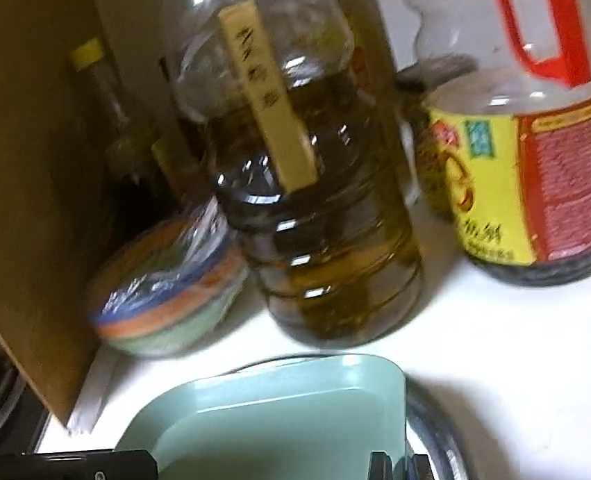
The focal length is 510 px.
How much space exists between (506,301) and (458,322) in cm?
3.5

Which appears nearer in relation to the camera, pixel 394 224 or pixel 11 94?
pixel 394 224

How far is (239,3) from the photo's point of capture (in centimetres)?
24.3

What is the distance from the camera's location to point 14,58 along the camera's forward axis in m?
0.380

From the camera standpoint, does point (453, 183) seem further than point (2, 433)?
No

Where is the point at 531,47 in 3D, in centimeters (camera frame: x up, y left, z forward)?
(10.8, -11.8, 24.4)

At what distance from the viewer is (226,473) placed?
180 millimetres

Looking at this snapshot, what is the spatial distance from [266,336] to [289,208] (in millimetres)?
123

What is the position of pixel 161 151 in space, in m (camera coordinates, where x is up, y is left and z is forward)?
(0.089, 0.133, 0.498)

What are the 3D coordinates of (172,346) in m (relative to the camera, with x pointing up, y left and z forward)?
(-0.076, 0.094, 0.380)

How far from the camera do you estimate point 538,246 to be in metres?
0.284

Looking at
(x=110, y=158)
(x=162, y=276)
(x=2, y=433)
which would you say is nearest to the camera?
(x=162, y=276)

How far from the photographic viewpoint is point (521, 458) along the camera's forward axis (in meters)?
0.209

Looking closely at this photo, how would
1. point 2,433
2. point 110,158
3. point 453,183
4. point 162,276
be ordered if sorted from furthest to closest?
point 110,158, point 2,433, point 162,276, point 453,183

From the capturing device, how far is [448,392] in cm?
26.2

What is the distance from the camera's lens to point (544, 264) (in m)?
0.288

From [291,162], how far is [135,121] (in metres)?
0.286

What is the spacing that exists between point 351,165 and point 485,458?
0.167 m

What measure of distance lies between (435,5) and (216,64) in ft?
0.398

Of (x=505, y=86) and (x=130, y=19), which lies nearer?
(x=505, y=86)

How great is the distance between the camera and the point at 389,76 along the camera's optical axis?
0.429m

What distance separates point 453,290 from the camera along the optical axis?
335 millimetres

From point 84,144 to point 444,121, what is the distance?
351 mm
